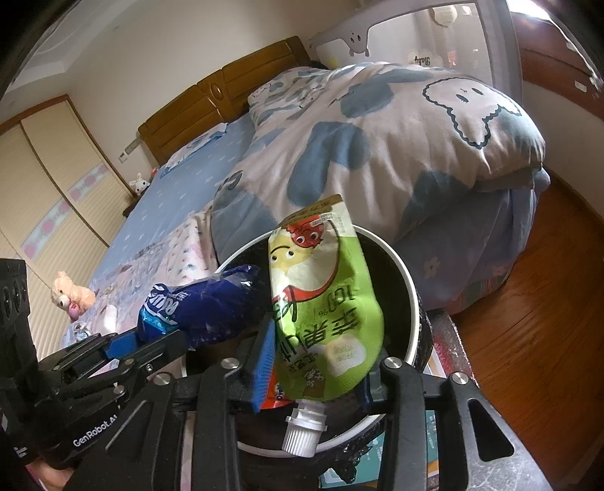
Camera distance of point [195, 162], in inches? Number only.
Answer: 49.1
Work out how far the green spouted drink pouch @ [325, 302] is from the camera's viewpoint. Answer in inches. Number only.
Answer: 4.1
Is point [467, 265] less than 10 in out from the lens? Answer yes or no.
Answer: No
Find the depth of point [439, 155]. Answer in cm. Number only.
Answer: 21.7
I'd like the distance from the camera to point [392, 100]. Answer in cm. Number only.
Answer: 26.4
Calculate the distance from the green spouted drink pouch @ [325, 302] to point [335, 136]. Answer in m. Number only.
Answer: 0.254
